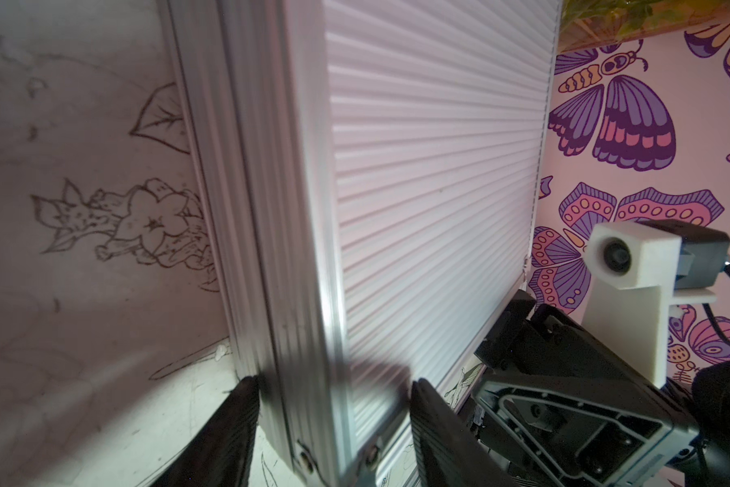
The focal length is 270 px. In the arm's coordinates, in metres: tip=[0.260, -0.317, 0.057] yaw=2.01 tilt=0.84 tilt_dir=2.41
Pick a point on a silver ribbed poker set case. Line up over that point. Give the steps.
Silver ribbed poker set case: at (365, 112)
Going straight down, the gripper lands at: (338, 393)
Offset right in the picture ≈ -0.014 m (measured in the arm's xy plane; from this camera angle, the point appears right of the landing spot)
Offset up in the picture ≈ 0.082 m
Picture right, in the arm's axes = (cos(yaw), sin(yaw)) = (cos(2.01), sin(2.01)) = (-0.425, 0.905)
Picture up, in the arm's axes = (-sin(yaw), cos(yaw)) = (-0.905, -0.425)
Move = offset right * picture right + offset up * picture up = -0.014 * (-0.425, 0.905) + 0.082 * (-0.905, -0.425) = (-0.068, -0.048) m
Goal = tip + move = (0.260, -0.317) + (-0.068, -0.048) = (0.192, -0.365) m
Distance to move = sqrt((-0.068)^2 + (-0.048)^2) = 0.083 m
Lined up to begin with (within 0.02 m)? 0.083 >= 0.02, so no
